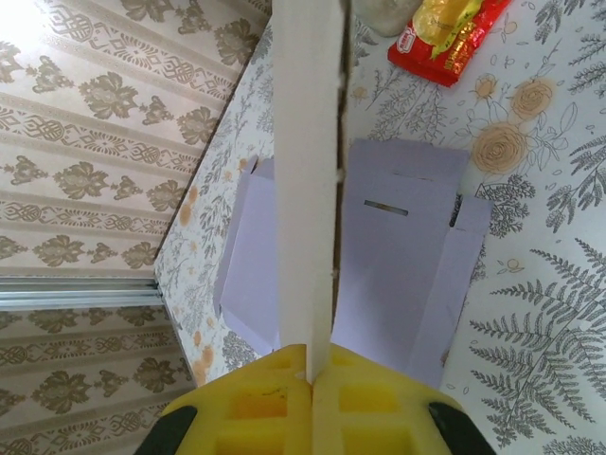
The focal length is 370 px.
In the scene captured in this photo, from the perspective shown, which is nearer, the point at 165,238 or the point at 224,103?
the point at 224,103

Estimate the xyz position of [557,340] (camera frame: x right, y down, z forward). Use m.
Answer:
(0.173, 0.077, 0.251)

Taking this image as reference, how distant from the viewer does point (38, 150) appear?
1.639ft

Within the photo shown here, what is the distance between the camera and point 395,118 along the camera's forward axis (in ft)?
1.19

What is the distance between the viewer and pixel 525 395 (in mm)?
261

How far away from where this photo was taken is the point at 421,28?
0.33 metres

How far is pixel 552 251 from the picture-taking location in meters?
0.26

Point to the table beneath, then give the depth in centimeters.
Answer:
(516, 303), 27.1 centimeters

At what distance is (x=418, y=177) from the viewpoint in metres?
0.32

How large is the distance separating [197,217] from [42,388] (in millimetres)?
329

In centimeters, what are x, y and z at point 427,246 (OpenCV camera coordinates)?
(10.3, 1.6, 31.3)

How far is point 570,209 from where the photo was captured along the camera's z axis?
0.25 metres

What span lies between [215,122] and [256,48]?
0.14m

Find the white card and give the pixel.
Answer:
(308, 171)

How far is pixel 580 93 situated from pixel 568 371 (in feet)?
0.63

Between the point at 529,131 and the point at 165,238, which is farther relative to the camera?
the point at 165,238

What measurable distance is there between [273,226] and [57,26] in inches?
13.55

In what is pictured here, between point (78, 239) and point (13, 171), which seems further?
point (78, 239)

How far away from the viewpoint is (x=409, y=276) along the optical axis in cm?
32.4
